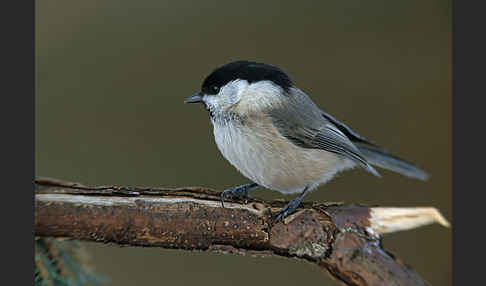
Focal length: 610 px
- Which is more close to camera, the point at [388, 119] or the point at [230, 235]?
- The point at [230, 235]
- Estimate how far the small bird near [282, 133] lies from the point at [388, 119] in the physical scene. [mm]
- About 83 mm
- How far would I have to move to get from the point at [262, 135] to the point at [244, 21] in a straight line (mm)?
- About 69 mm
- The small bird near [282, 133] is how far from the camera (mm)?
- About 273 mm
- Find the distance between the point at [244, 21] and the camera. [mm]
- About 305 mm
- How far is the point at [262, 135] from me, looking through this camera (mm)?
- About 268 mm
